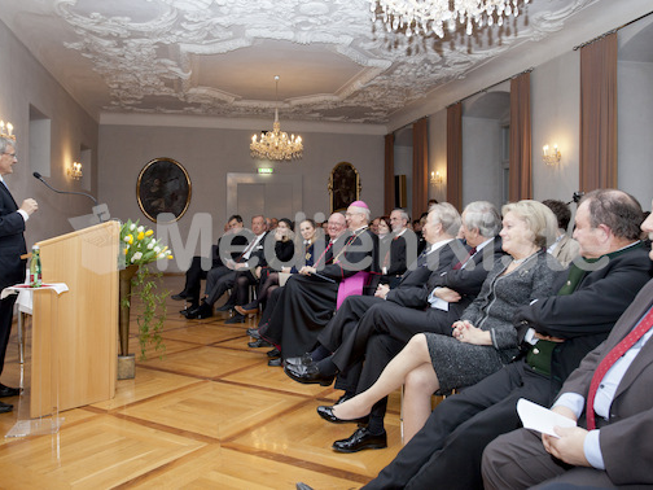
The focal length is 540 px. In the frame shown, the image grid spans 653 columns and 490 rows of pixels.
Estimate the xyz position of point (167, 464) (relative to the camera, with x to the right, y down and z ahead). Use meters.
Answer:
(-0.77, 1.07, 2.66)

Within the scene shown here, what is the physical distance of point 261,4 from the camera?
6.70 m

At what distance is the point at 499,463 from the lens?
164 cm

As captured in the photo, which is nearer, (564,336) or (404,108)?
(564,336)

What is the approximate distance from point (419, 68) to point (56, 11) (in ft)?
17.8

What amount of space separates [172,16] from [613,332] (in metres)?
6.87

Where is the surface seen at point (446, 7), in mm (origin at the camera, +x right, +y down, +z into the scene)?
(1102, -2184, 4973)

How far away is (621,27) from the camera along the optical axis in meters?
6.39

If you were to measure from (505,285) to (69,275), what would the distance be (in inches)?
104

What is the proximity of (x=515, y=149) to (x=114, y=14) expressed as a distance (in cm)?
608

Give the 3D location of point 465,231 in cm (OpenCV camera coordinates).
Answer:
(84, -8, 327)

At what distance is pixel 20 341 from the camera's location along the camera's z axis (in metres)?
4.63

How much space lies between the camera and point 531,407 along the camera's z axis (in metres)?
1.65

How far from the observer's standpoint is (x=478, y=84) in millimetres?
9483

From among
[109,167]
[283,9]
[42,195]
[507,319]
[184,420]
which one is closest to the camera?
[507,319]

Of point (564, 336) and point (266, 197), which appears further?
point (266, 197)

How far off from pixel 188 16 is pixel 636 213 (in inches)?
252

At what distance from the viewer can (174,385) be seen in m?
4.07

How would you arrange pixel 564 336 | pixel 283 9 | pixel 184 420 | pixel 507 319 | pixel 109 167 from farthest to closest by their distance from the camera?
pixel 109 167, pixel 283 9, pixel 184 420, pixel 507 319, pixel 564 336

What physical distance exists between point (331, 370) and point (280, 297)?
152 centimetres

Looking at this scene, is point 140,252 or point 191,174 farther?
point 191,174

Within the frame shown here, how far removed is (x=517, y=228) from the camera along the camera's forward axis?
2542 mm

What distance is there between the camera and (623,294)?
6.39 feet
